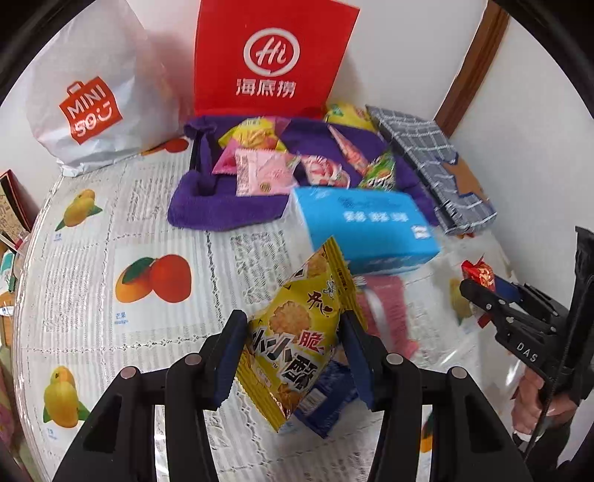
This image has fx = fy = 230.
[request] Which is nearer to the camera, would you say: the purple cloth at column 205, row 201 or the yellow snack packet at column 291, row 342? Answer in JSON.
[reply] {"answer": "yellow snack packet"}
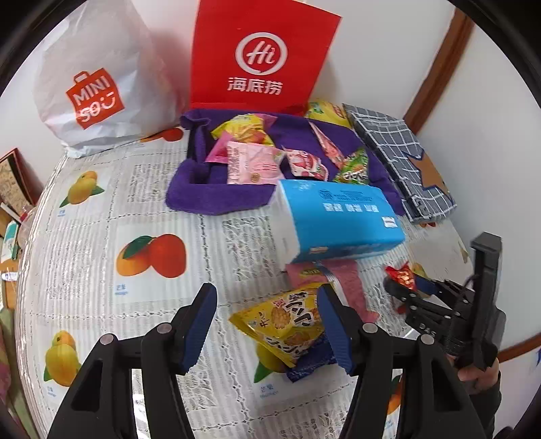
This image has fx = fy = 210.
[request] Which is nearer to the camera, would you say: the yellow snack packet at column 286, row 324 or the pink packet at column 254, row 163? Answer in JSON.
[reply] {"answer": "yellow snack packet"}
